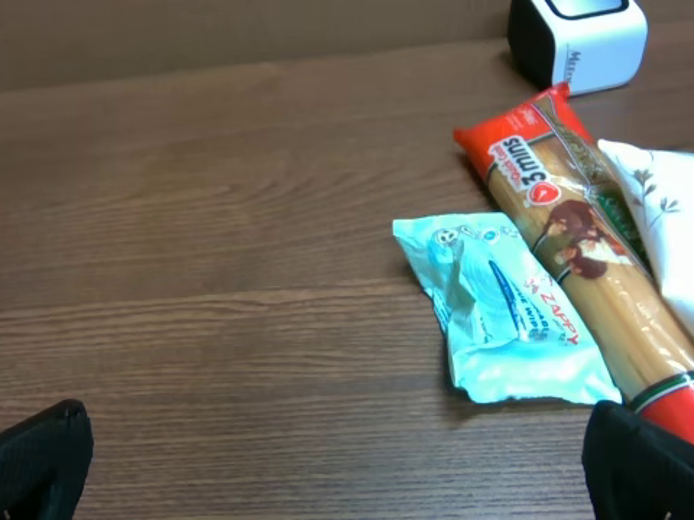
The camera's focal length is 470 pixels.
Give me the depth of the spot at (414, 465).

I'd say 22 cm.

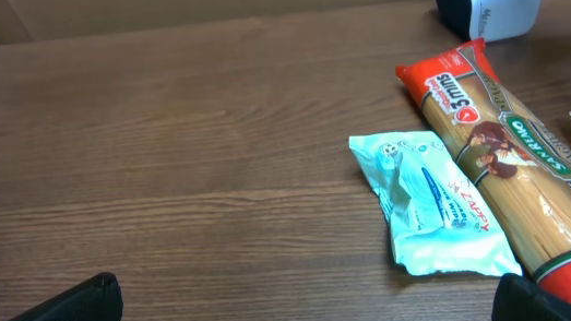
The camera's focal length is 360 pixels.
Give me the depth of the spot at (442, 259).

I'd say 22 cm.

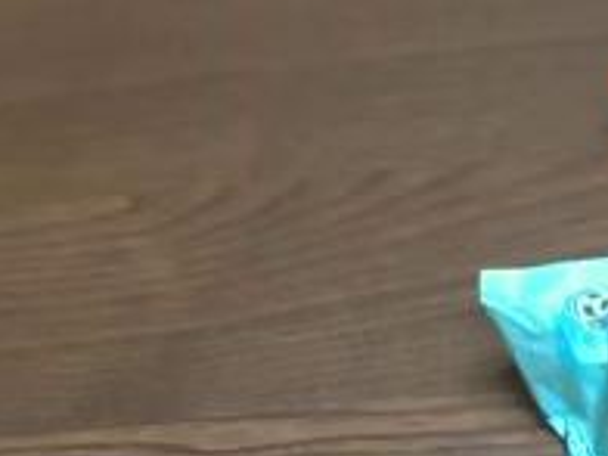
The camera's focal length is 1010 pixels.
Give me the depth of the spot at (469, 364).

I'd say 31 cm.

